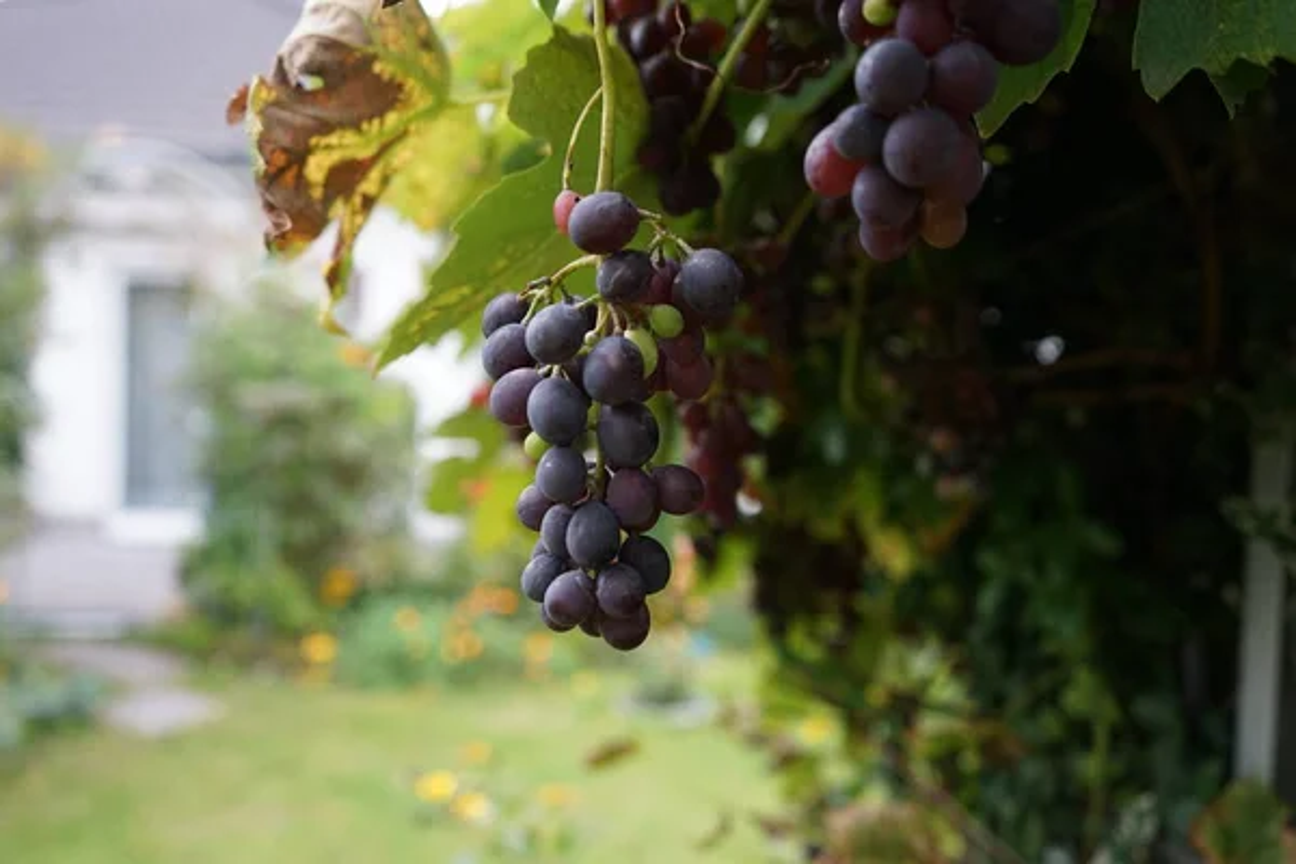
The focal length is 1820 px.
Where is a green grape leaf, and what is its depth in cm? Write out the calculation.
Pixel: (525, 195)
Endpoints: (383, 363), (621, 52)
Size in pixels = √((621 − 383)² + (363 − 52)²) = 392 px
Actual size ≈ 12.1 cm
Distance from the camera = focal length × actual size ÷ size in pixels = 1820 × 12.1 ÷ 392 = 56.2 cm
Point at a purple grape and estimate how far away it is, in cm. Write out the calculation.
Pixel: (921, 147)
Endpoints: (899, 180), (945, 113)
Size in pixels = √((945 − 899)² + (180 − 113)²) = 81 px
Actual size ≈ 1.8 cm
Distance from the camera = focal length × actual size ÷ size in pixels = 1820 × 1.8 ÷ 81 = 40.4 cm
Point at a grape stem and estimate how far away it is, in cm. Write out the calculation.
Pixel: (573, 139)
Endpoints: (562, 186), (599, 87)
Size in pixels = √((599 − 562)² + (186 − 87)²) = 106 px
Actual size ≈ 2.9 cm
Distance from the camera = focal length × actual size ÷ size in pixels = 1820 × 2.9 ÷ 106 = 49.8 cm
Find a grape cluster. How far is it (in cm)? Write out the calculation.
Pixel: (603, 413)
Endpoints: (586, 629), (621, 197)
Size in pixels = √((621 − 586)² + (629 − 197)²) = 433 px
Actual size ≈ 11.1 cm
Distance from the camera = focal length × actual size ÷ size in pixels = 1820 × 11.1 ÷ 433 = 46.7 cm
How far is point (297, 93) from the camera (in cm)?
59.5
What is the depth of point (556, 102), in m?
0.56
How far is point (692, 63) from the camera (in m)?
0.57
